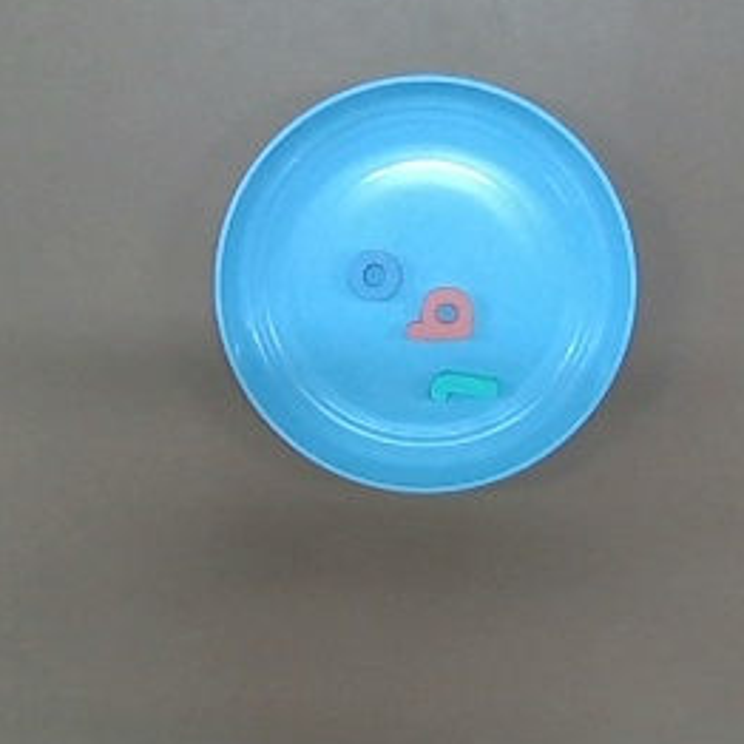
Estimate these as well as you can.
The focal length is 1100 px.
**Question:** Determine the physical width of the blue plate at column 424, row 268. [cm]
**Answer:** roughly 19.6 centimeters

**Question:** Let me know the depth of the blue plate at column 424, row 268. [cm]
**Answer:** roughly 53.4 centimeters

